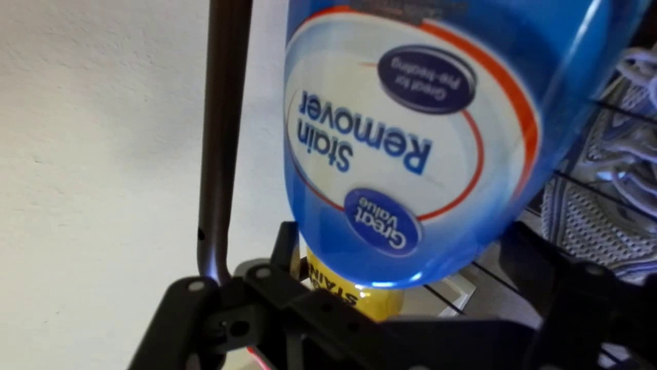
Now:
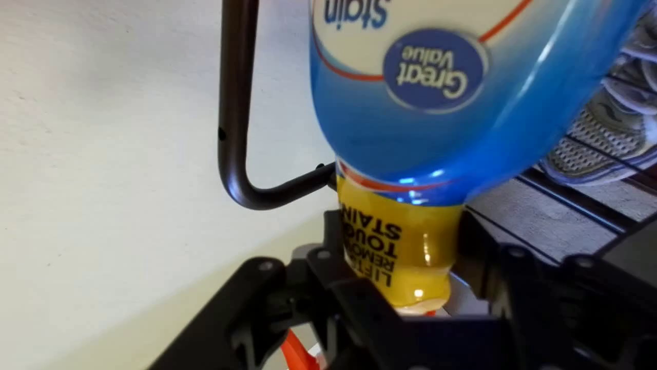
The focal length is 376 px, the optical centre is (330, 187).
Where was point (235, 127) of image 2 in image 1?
[214, 226]
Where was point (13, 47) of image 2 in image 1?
[35, 116]
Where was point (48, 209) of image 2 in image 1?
[52, 267]
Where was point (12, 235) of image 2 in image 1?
[13, 292]
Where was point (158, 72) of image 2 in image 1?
[173, 137]
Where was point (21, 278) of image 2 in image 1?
[18, 336]
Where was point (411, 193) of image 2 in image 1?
hidden
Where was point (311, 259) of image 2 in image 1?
on the gripper
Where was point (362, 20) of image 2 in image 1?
[328, 157]
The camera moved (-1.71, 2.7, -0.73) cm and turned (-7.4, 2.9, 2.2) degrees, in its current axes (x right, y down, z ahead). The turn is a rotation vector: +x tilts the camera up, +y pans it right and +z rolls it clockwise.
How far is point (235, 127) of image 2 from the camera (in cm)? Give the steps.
Match in image 1: (214, 226)
Lens distortion: small
With the camera's turn undone = (214, 226) rotated by (7.4, -2.9, -2.2) degrees = (194, 182)
Disparity in y = 182 − 127 = 55 px
Pixels from centre = 182 − 187 = -5 px
Depth = (focal length × move down − pixels from centre × move ahead) ÷ disparity = (376 × 2.7 − (-5) × (-0.73)) ÷ 55 = (1015.2 − 3.65) ÷ 55 = 1011.55 ÷ 55 = 18.4 cm
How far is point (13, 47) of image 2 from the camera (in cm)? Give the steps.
Match in image 1: (35, 116)
Lens distortion: small
With the camera's turn undone = (35, 116) rotated by (7.4, -2.9, -2.2) degrees = (-11, 73)
Disparity in y = 73 − 47 = 26 px
Pixels from centre = 73 − 187 = -114 px
Depth = (focal length × move down − pixels from centre × move ahead) ÷ disparity = (376 × 2.7 − (-114) × (-0.73)) ÷ 26 = (1015.2 − 83.22) ÷ 26 = 931.98 ÷ 26 = 35.8 cm
